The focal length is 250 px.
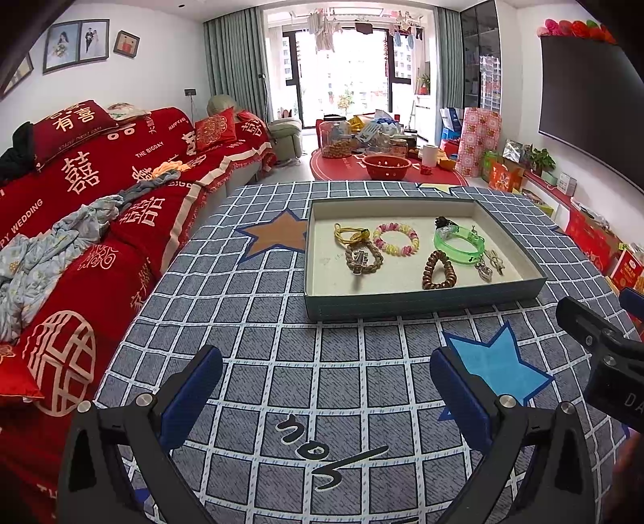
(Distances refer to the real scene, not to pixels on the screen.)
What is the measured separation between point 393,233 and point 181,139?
2.096m

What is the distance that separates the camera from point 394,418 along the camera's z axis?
16.1cm

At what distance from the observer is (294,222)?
1.297 feet

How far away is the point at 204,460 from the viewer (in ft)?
0.446

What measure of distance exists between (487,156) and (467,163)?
246 millimetres

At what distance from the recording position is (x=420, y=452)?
5.42 inches

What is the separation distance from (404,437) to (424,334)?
0.101 meters

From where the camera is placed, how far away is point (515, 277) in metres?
0.263

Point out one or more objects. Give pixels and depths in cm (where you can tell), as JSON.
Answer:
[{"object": "shallow grey-green tray", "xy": [423, 306], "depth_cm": 22.8}, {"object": "red sofa", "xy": [127, 245], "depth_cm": 67.9}, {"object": "metal clip", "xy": [362, 258], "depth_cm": 29.7}, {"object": "brown coil hair tie", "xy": [439, 271]}, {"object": "green bangle", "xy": [459, 244]}, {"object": "gold cord", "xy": [350, 235]}]

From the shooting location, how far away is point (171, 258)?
0.864 meters

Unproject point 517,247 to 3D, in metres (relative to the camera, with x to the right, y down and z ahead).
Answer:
(0.270, -0.040, 0.271)

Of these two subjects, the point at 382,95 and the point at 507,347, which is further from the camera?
the point at 382,95

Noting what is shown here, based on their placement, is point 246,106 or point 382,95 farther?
point 382,95

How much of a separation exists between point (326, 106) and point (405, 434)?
491.6 cm

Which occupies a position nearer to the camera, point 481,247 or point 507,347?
point 507,347

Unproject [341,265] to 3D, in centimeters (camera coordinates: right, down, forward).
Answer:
(2.0, -1.3, 30.0)

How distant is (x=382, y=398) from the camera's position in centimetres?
17.6

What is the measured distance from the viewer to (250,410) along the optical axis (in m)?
0.173
